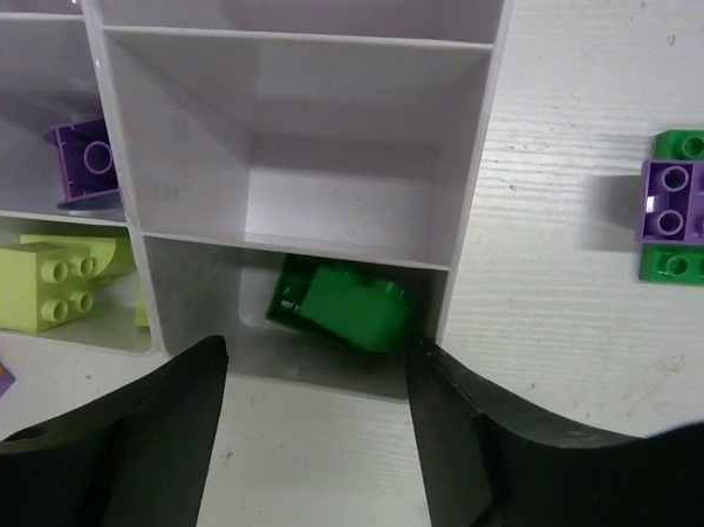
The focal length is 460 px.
Input: Should I advise someone starting from the green lego @ (39,278) to search to the right in the image for the purple brick @ (674,182)?
Output: yes
Input: A tray lid slides in from the camera's right side. Which is hidden first: the green brick @ (674,145) or the green lego @ (39,278)?
Output: the green brick
Input: Would cropping away the right half of the photo leave the green brick @ (674,145) in it?
Output: no
Input: If the gripper must move toward the purple brick @ (674,182), should it shift right or left in the camera image?
Output: right
